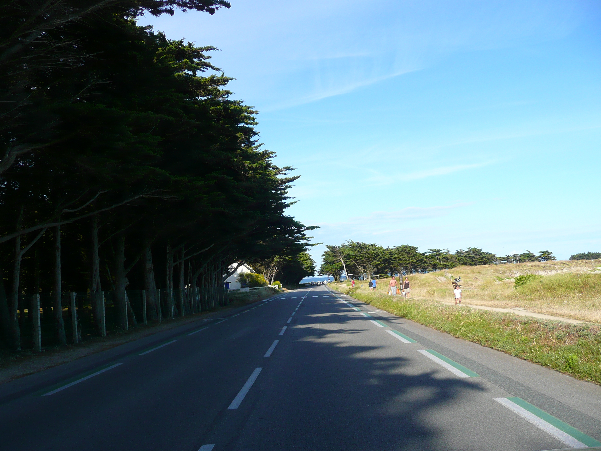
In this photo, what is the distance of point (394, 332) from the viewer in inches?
552

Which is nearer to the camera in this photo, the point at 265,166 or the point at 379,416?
the point at 379,416

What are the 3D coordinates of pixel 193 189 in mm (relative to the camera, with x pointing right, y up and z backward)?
(-3904, 1325, -16905)

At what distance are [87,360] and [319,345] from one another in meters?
6.14

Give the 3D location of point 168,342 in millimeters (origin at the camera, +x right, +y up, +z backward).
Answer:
(-4305, -3804, -15036)

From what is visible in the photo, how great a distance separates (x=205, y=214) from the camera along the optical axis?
20.6m

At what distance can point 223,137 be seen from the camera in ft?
66.5

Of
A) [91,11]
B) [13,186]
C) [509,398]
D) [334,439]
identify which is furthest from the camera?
[13,186]

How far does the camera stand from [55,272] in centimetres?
1567

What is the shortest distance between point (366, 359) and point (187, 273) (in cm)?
3477

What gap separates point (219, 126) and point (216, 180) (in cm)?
217

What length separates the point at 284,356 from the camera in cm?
1044

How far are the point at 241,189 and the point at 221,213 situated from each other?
6.39 ft

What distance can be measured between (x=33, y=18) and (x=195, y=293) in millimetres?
26802

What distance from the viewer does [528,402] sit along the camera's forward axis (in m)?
5.78

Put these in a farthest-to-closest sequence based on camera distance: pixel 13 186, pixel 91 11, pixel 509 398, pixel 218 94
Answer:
pixel 218 94 → pixel 13 186 → pixel 91 11 → pixel 509 398

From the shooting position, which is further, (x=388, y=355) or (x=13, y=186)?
(x=13, y=186)

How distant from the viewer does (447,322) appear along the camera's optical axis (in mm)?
14295

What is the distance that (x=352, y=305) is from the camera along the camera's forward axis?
29.8 meters

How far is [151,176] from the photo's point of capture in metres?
13.9

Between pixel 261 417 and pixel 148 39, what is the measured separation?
11.1 metres

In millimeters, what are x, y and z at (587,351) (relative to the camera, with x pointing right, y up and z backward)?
(4772, -2101, -7846)
